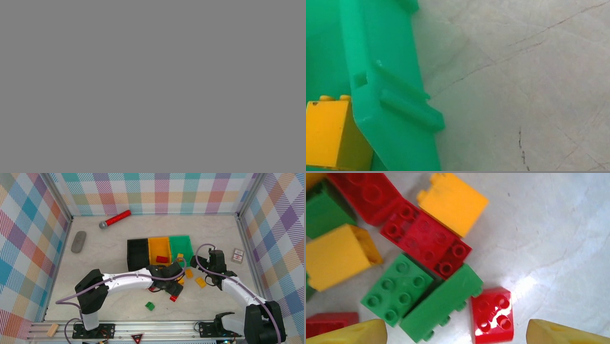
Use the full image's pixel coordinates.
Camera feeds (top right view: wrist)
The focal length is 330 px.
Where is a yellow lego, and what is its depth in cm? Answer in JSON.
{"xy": [332, 137], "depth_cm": 18.7}
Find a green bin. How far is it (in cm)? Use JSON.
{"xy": [382, 99], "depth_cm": 13.7}
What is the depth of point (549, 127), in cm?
17.7
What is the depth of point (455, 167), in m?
0.191
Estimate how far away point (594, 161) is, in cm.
16.4
